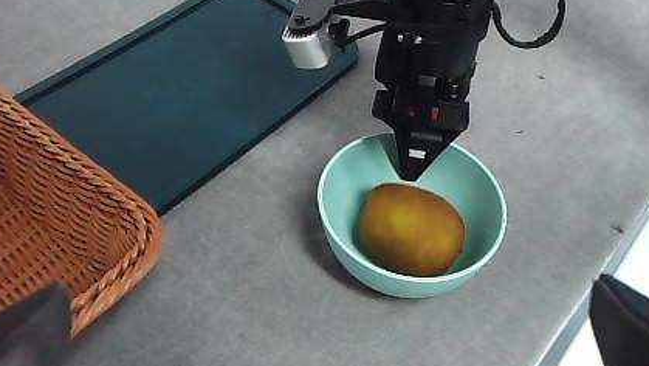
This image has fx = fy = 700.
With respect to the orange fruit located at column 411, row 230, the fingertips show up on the left side of the frame.
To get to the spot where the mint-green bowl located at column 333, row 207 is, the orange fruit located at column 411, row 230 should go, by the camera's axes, 49 mm to the left, 12 mm up and 28 mm forward.
